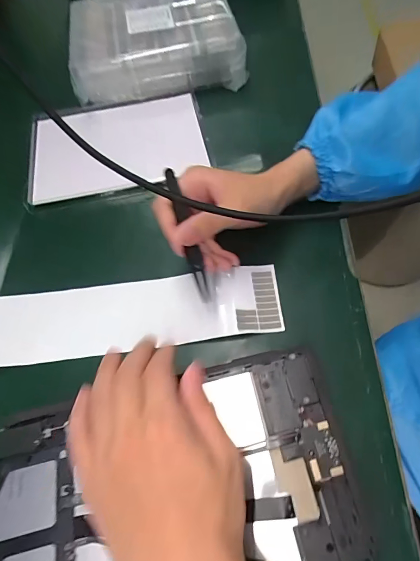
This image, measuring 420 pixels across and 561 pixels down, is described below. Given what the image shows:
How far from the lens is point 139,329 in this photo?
0.339 meters

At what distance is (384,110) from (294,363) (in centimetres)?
26.0

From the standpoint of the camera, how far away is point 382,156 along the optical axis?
333 millimetres

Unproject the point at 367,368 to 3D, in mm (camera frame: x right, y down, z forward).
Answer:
(134, 76, 273)

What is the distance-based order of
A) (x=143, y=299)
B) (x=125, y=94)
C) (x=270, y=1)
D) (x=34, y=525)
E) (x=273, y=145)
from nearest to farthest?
1. (x=34, y=525)
2. (x=143, y=299)
3. (x=273, y=145)
4. (x=125, y=94)
5. (x=270, y=1)

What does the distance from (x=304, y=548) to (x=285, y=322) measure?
172 millimetres

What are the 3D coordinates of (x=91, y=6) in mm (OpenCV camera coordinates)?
(-155, -370, 560)

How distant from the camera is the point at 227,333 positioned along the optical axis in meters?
0.309

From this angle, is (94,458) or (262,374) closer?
(94,458)

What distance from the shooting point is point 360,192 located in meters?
0.346

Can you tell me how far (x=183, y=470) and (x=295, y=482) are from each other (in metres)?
0.140

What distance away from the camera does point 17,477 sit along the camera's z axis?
25.1cm

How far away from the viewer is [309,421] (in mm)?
236

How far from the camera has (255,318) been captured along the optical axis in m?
0.312

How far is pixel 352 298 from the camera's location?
1.016 feet

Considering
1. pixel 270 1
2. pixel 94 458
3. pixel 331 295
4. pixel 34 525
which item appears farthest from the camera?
pixel 270 1

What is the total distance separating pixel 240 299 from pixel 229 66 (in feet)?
1.119

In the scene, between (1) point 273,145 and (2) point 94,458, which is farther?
(1) point 273,145

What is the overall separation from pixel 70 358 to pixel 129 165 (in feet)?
0.998

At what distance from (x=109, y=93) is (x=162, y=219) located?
291 mm

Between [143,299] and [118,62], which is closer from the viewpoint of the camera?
[143,299]

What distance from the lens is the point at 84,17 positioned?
0.560m

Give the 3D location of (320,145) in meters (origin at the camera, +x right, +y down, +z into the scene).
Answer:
(0.106, -0.122, 0.330)
